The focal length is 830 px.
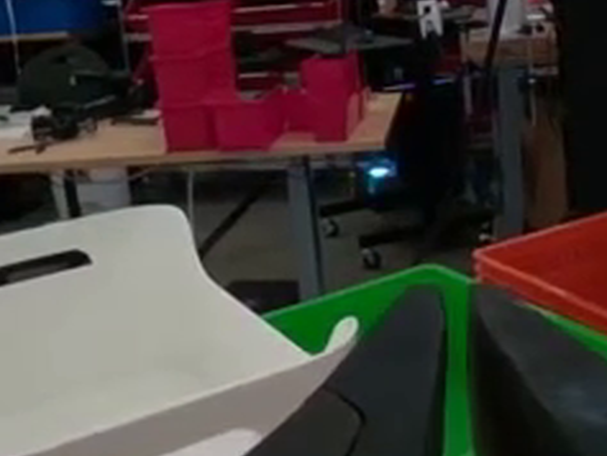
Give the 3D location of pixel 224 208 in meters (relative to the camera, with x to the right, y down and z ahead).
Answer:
(-0.365, -0.095, 3.992)

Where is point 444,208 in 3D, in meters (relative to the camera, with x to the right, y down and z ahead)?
(0.599, -0.082, 3.471)

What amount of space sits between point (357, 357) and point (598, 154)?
1.654 ft

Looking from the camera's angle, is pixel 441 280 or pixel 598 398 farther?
pixel 441 280

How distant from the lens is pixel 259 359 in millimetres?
326

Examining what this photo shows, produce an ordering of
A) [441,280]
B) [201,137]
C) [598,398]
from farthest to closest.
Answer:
[201,137] > [441,280] > [598,398]

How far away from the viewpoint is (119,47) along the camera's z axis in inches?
162.79

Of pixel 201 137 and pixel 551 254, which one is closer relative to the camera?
pixel 551 254

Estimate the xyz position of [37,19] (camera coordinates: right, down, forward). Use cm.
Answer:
(-132.1, -104.9, 425.1)

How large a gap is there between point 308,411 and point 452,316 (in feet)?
1.207

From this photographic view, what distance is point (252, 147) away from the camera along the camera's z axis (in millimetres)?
2133

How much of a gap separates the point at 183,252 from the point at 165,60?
5.974ft

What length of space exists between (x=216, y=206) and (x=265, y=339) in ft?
12.239

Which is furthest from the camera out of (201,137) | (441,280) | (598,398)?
(201,137)

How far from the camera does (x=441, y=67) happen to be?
9.971 ft

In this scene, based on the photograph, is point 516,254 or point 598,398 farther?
point 516,254

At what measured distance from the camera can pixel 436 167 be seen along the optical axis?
10.900ft

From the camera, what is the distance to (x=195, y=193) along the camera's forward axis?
4.107 metres

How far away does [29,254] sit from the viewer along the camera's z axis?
374mm

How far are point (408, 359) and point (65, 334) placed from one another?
0.329 meters

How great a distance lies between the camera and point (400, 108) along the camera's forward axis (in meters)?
2.467

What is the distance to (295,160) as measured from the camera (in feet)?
6.886

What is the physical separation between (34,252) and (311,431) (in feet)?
1.075
